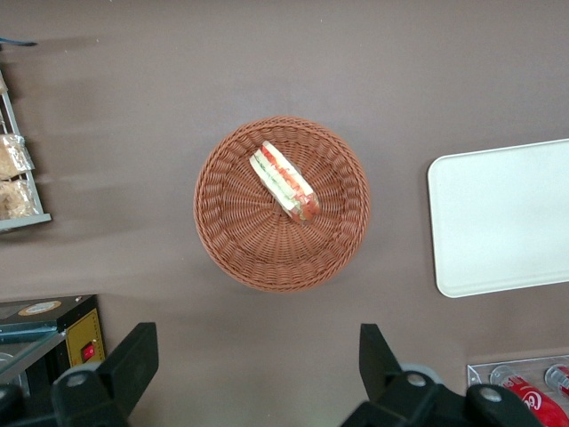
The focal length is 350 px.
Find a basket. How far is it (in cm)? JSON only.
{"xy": [226, 241], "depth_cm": 61.4}
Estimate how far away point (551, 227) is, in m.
0.638
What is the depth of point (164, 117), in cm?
60.6
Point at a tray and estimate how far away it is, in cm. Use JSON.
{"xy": [499, 218], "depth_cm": 63.5}
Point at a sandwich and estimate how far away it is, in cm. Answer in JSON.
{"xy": [285, 181], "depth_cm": 51.6}
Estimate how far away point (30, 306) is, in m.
0.606
